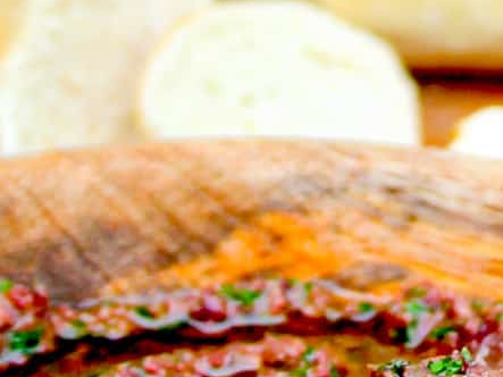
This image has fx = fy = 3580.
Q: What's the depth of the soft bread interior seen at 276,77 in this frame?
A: 71.9 centimetres.
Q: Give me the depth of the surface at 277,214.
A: 59.5 centimetres.
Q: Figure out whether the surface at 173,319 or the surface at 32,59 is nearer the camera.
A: The surface at 173,319.
